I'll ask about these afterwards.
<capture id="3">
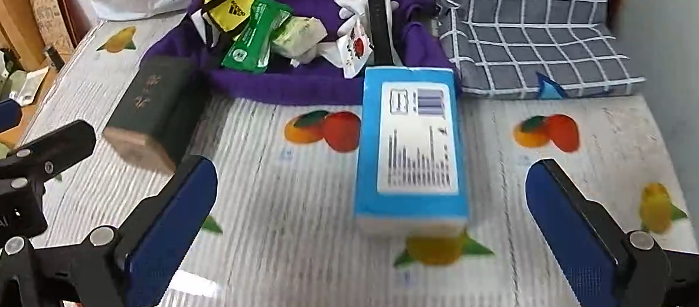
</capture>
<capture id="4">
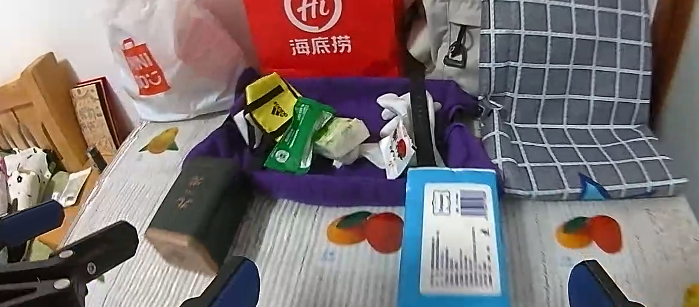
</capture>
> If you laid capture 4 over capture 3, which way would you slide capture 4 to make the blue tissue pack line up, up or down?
Up
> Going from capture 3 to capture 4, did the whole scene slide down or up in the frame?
Down
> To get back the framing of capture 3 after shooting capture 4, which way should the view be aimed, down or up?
Down
